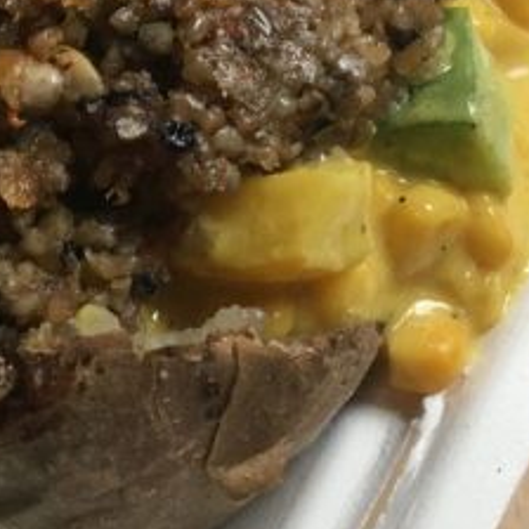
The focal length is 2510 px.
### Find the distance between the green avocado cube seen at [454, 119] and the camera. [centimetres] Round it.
I'd say 25 centimeters.

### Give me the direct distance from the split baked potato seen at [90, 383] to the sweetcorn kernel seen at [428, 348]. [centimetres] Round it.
Estimated: 4 centimeters.

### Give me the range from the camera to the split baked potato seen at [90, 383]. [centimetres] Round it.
I'd say 23 centimeters.

